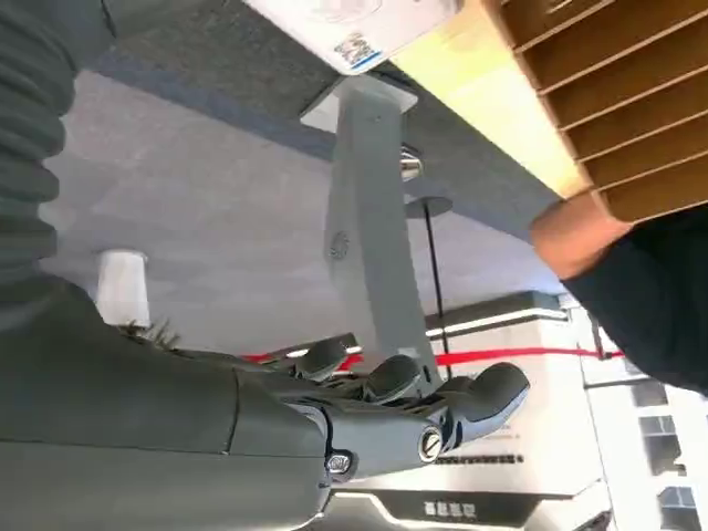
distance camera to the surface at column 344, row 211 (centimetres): 144.5
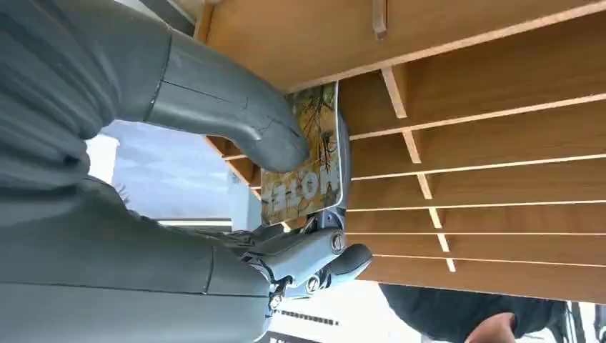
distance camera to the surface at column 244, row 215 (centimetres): 130.5
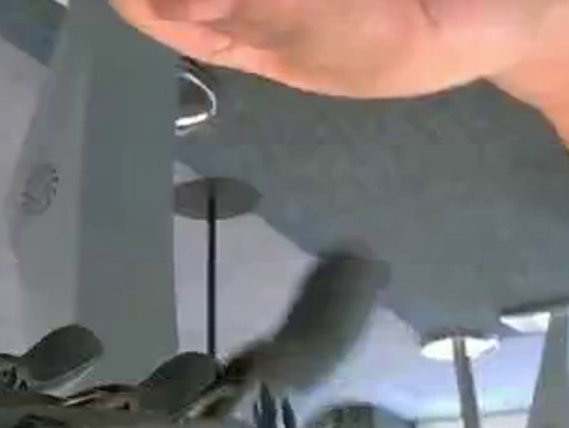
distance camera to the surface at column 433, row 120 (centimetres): 214.4
